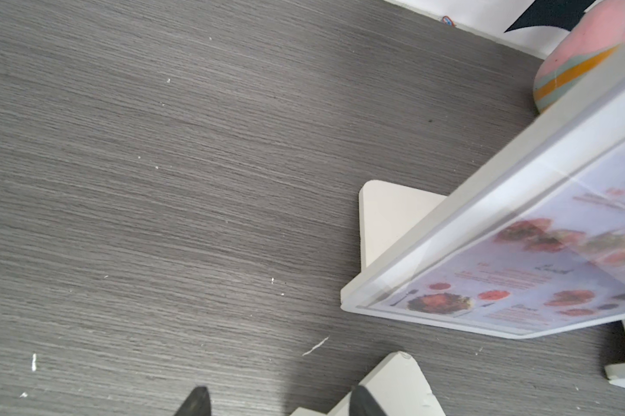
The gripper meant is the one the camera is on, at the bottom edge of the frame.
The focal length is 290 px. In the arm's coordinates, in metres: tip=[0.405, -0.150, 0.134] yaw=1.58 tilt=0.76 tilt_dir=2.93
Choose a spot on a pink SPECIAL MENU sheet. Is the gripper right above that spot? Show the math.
Pink SPECIAL MENU sheet: pixel (583, 259)
Spot straight below the gripper: (242, 361)
Error right in the picture ~ 0.141 m
Error up in the picture ~ 0.049 m
Picture right, in the arm's axes = (cos(yaw), sin(yaw)) = (cos(1.58), sin(1.58)) = (-0.009, 1.000)
Picture up, in the arm's axes = (-sin(yaw), cos(yaw)) = (-1.000, -0.009)
Move = error right * picture right + error up * picture up = 0.141 * (-0.009, 1.000) + 0.049 * (-1.000, -0.009) = (-0.050, 0.141) m
Target = tip + move = (0.405, -0.150) + (-0.050, 0.141) = (0.355, -0.009) m
Length of the move = sqrt((-0.050)**2 + 0.141**2) = 0.150 m
Lined up (within 0.02 m)? 0.150 >= 0.02, so no
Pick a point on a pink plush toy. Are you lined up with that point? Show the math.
Pink plush toy: pixel (603, 28)
Spot straight below the gripper: (242, 361)
Error right in the picture ~ 0.291 m
Error up in the picture ~ 0.247 m
Picture right, in the arm's axes = (cos(yaw), sin(yaw)) = (cos(1.58), sin(1.58)) = (-0.009, 1.000)
Picture up, in the arm's axes = (-sin(yaw), cos(yaw)) = (-1.000, -0.009)
Move = error right * picture right + error up * picture up = 0.291 * (-0.009, 1.000) + 0.247 * (-1.000, -0.009) = (-0.250, 0.289) m
Target = tip + move = (0.405, -0.150) + (-0.250, 0.289) = (0.155, 0.139) m
Length of the move = sqrt((-0.250)**2 + 0.289**2) = 0.382 m
Lined up (within 0.02 m)? 0.382 >= 0.02, so no
